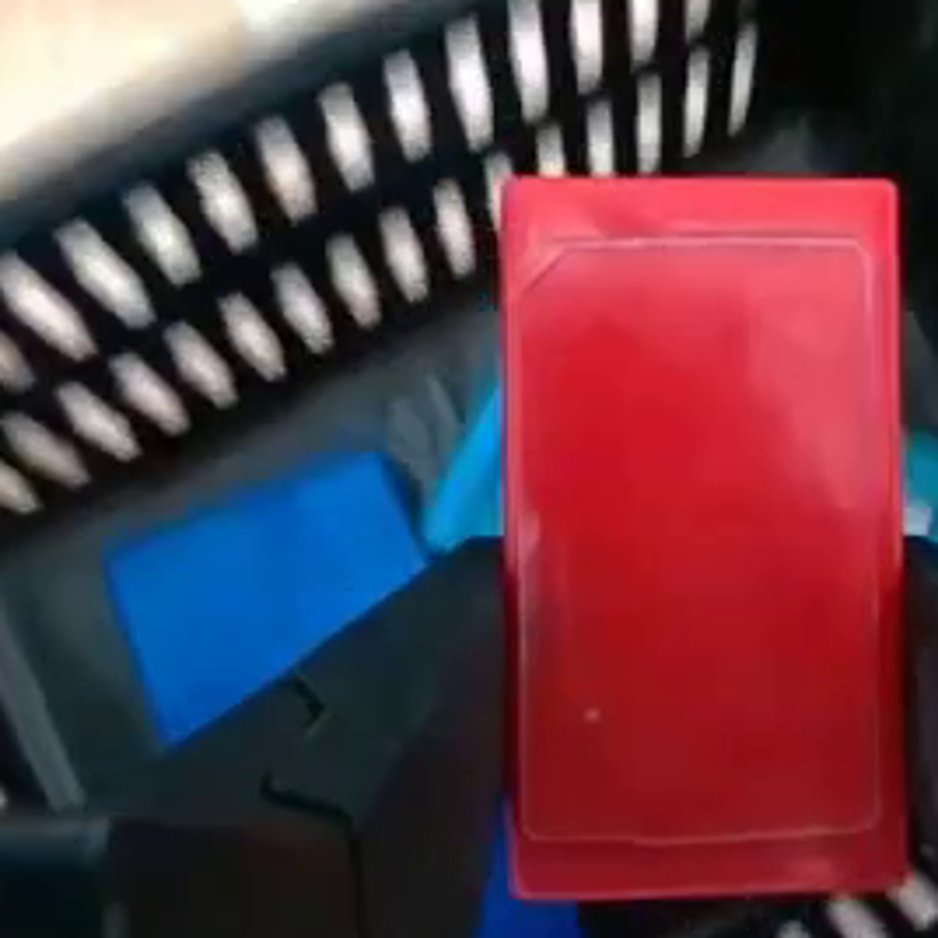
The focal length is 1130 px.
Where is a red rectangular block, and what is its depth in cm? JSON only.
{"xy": [705, 453], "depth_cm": 9.3}
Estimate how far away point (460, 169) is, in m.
0.125
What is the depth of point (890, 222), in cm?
9.7
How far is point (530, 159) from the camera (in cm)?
13.0
